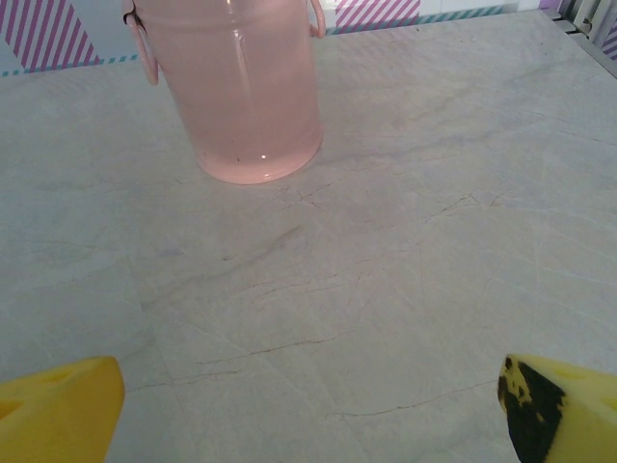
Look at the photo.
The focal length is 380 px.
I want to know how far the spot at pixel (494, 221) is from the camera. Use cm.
20.6 centimetres
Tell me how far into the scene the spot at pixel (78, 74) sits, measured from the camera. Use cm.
37.6 centimetres
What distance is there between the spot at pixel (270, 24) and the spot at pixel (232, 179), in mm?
98 millimetres
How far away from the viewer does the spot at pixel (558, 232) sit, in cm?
19.6 centimetres
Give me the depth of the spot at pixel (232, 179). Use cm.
24.6 centimetres
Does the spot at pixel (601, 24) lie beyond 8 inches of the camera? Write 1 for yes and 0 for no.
1
